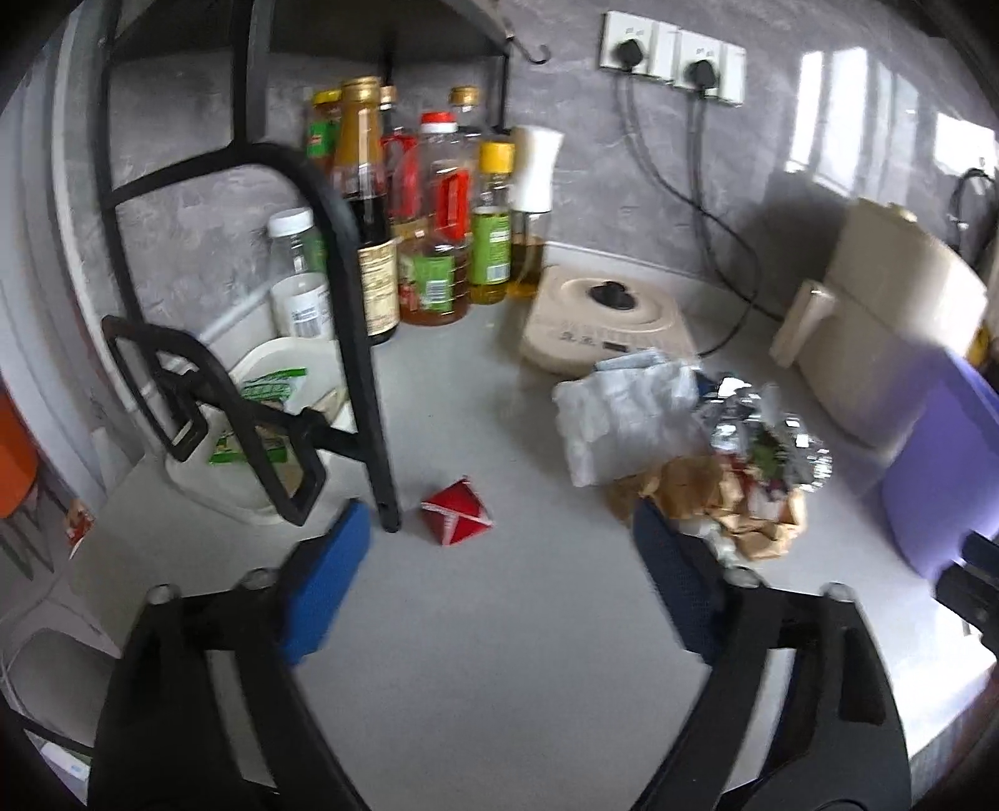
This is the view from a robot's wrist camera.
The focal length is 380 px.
**Someone behind the camera is looking at the white wrapper near [624, 418]. Which way should they turn their head to see the red folded wrapper near [455, 512], left or right?
(A) left
(B) right**
A

**After mirroring the image top-to-bottom, which would appear higher, the beige induction cooker or the red folded wrapper near [455, 512]?
(A) the red folded wrapper
(B) the beige induction cooker**
A

**If a printer prints this photo starting from its bottom edge, which of the beige induction cooker or the red folded wrapper near [455, 512] gets printed first?
(A) the red folded wrapper
(B) the beige induction cooker**
A

**Considering only the red folded wrapper near [455, 512] and the beige induction cooker, is the red folded wrapper near [455, 512] in the background or the foreground?
(A) the background
(B) the foreground**
B

**A box must be placed so both the red folded wrapper near [455, 512] and the white wrapper near [624, 418] are to its right in the image. Which one should it sit just beside, the red folded wrapper near [455, 512] or the white wrapper near [624, 418]?
(A) the white wrapper
(B) the red folded wrapper**
B

**Suppose a depth sensor read the beige induction cooker as exactly as far away as the red folded wrapper near [455, 512], and the reading for the red folded wrapper near [455, 512] was accurate. Was the reading for the beige induction cooker too low or too high?
(A) too low
(B) too high**
A

